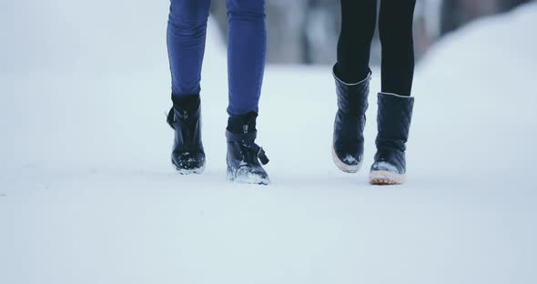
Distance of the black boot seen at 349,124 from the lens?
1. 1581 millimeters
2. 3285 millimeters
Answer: 2
